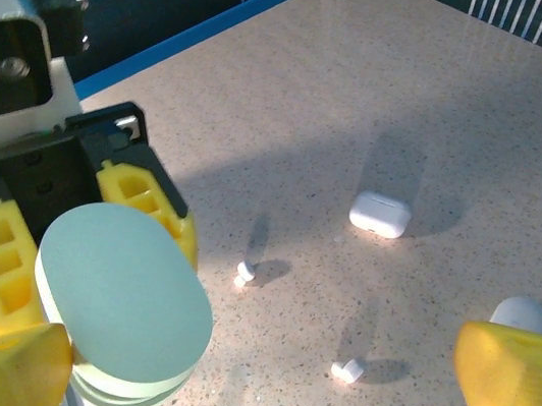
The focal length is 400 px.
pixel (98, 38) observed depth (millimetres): 668
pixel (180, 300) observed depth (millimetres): 113
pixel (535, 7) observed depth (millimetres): 548
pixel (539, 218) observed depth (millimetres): 413
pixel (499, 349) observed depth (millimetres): 79
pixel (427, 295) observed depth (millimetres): 382
